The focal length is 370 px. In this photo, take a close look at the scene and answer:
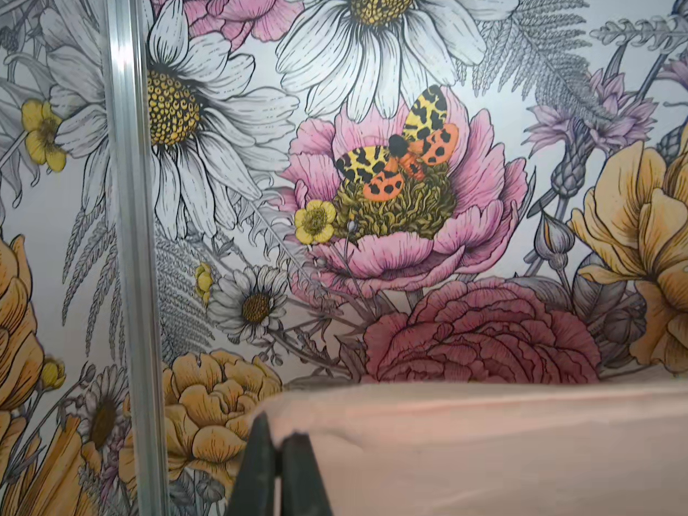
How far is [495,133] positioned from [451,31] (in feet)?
0.425

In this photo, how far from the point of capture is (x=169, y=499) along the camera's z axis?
0.649 metres

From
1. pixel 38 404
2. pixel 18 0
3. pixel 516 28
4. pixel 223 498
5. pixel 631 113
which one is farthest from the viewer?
pixel 223 498

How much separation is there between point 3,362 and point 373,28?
51.5 cm

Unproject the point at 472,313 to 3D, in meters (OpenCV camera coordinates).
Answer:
(0.172, 0.069, 0.567)

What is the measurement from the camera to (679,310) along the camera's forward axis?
0.576m

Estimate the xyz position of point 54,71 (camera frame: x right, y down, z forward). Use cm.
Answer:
(-28.9, -17.5, 31.3)

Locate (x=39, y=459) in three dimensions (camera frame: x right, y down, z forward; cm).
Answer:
(-31.5, 19.6, 35.0)

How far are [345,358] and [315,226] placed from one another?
0.196 metres

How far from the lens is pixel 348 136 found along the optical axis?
0.486 m

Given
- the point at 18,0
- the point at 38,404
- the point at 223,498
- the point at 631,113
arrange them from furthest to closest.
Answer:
1. the point at 223,498
2. the point at 631,113
3. the point at 38,404
4. the point at 18,0

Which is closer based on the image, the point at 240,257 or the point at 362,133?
the point at 362,133

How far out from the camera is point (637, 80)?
0.491 metres

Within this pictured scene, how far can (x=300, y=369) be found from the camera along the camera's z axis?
584mm

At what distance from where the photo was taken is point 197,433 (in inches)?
24.17

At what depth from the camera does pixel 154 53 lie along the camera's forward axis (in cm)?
43.2

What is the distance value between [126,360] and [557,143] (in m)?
0.647

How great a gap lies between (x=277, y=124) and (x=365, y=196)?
0.487ft

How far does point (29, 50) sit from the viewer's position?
0.923 ft

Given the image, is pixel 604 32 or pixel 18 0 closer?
pixel 18 0

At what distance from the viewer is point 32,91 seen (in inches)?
11.36

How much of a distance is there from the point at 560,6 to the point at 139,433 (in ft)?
2.596

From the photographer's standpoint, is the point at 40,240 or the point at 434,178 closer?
the point at 40,240
